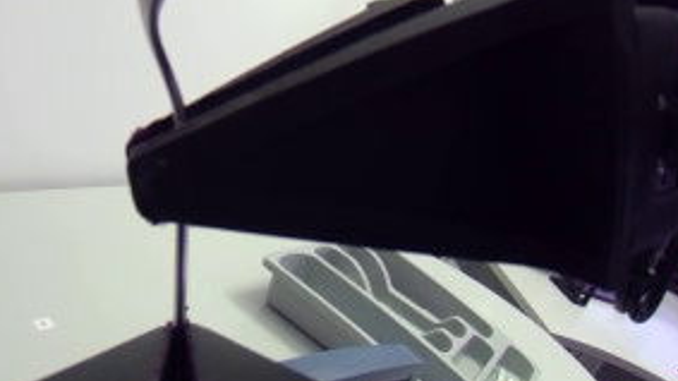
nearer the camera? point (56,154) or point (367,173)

Point (367,173).

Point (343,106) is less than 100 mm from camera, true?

Yes.

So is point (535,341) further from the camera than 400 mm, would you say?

Yes.

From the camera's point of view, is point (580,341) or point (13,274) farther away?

Point (580,341).

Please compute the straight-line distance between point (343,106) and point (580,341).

1142 mm.

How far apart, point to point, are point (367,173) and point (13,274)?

520 mm.

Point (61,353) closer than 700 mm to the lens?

Yes.

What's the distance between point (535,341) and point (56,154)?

858 mm.

